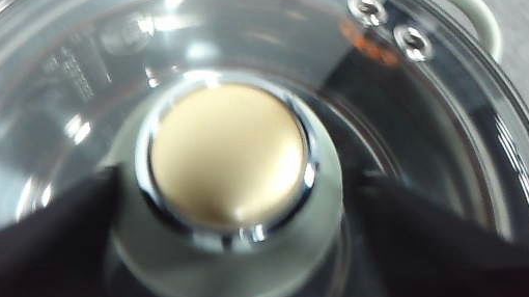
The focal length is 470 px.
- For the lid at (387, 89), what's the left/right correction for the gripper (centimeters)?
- About 7.0 cm to the right, I think.
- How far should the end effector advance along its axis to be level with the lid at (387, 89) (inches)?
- 3.4 in along the approach axis.
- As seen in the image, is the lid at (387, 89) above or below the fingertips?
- The lid at (387, 89) appears above the fingertips in the image.
